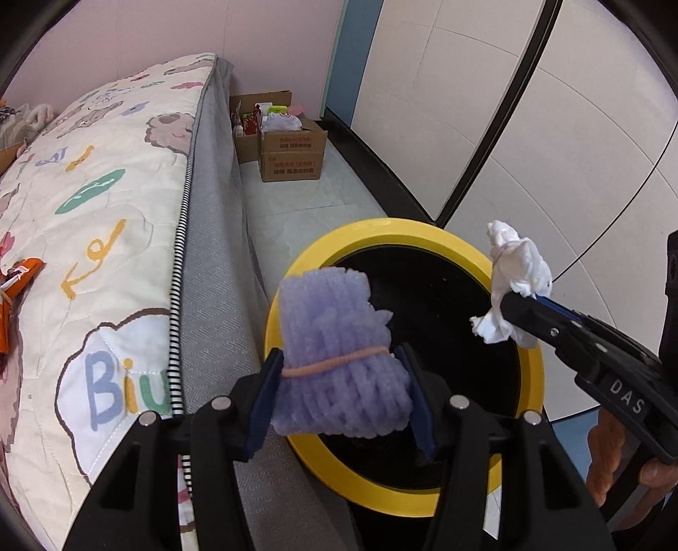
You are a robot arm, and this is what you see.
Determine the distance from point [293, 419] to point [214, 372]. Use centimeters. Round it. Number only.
9

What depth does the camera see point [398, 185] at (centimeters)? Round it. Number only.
98

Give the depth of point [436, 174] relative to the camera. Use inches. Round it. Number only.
31

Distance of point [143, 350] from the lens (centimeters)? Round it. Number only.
13

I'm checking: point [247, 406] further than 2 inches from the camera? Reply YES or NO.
YES

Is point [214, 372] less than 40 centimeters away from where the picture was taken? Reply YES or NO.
YES

